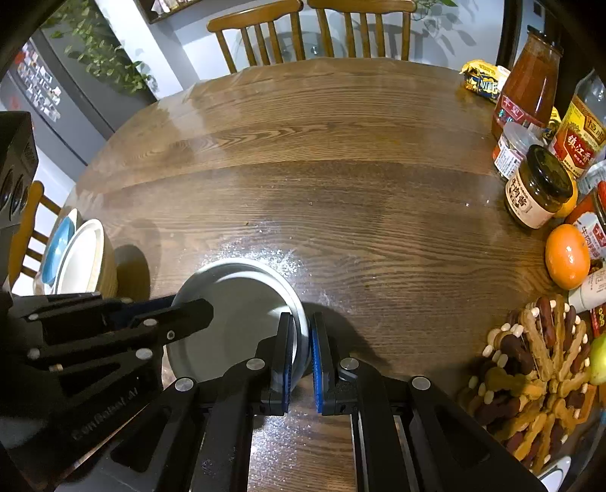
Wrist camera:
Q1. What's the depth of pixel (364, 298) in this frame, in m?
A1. Roughly 0.160 m from the viewpoint.

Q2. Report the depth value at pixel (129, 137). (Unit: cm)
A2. It's about 37.5 cm away.

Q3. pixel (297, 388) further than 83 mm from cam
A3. yep

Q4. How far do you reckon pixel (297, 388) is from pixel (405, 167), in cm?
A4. Roughly 21.1 cm in a straight line.

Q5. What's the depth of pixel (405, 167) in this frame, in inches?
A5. Approximately 7.7 in.

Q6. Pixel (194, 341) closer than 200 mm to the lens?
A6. yep

